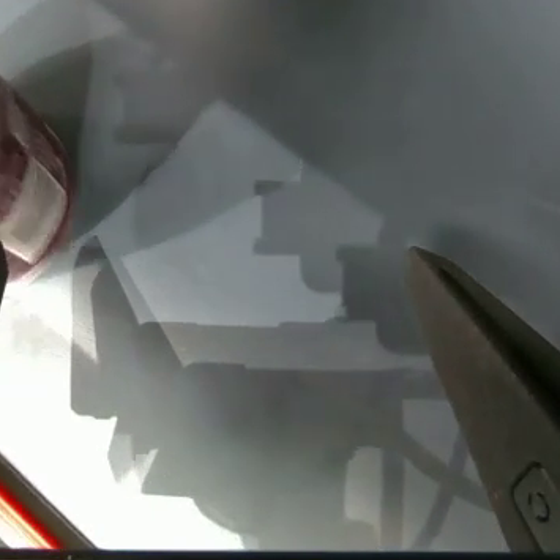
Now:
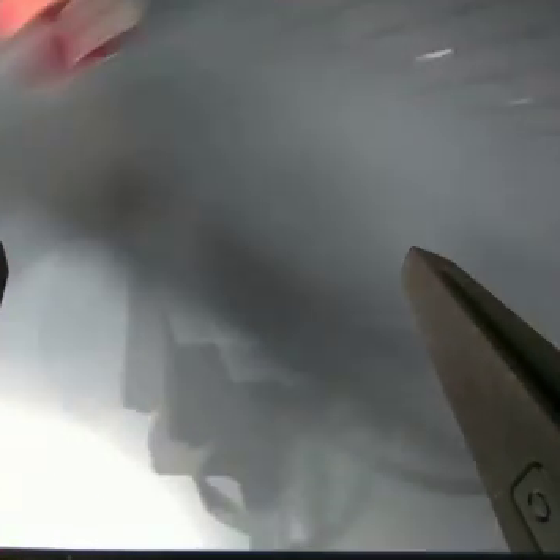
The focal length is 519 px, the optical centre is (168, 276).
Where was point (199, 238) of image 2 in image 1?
[339, 101]
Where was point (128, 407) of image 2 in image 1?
[225, 304]
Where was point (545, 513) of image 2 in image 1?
on the gripper
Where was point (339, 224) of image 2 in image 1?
[532, 105]
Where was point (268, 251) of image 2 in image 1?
[430, 129]
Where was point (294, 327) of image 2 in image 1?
[451, 231]
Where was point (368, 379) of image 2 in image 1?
[541, 310]
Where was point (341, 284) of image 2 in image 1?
[522, 184]
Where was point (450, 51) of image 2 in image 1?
out of view
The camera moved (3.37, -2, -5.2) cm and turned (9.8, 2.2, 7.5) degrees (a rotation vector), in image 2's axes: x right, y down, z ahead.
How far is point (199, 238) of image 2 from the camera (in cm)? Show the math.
In image 1: (339, 101)
Lens distortion: small
Without the rotation = (339, 101) rotated by (-9.8, -2.2, -7.5) degrees = (293, 178)
Shift in x = 293 - 199 = 94 px
Pixels from centre = 293 - 168 = 125 px
Depth = (focal length × move right - pixels from centre × move ahead) / shift = (519 × 3.37 - 125 × (-5.2)) / 94 = (1749.03 - (-650)) / 94 = 2399.03 / 94 = 25.5 cm
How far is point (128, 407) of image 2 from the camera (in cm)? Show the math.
In image 1: (225, 304)
Lens distortion: small
Without the rotation = (225, 304) rotated by (-9.8, -2.2, -7.5) degrees = (215, 388)
Shift in x = 215 - 128 = 87 px
Pixels from centre = 215 - 168 = 47 px
Depth = (focal length × move right - pixels from centre × move ahead) / shift = (519 × 3.37 - 47 × (-5.2)) / 87 = (1749.03 - (-244.4)) / 87 = 1993.43 / 87 = 22.9 cm
